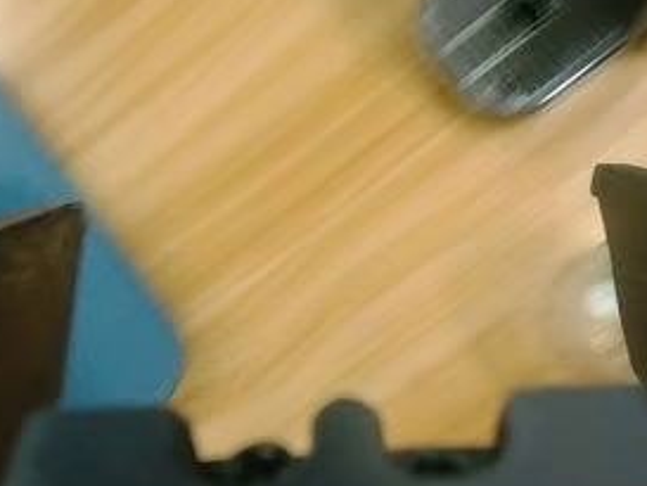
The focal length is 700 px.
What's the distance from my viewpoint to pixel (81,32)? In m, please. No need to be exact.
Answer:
I'd say 0.40 meters.
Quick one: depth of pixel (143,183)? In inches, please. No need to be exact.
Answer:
Roughly 15 inches.
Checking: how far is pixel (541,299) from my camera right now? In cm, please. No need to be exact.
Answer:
34 centimeters or so.
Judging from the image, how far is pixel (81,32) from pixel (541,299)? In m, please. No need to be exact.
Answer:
Approximately 0.29 meters.
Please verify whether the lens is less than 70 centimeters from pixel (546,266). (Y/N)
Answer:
Y
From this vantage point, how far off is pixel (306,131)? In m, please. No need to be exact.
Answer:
I'd say 0.37 meters.
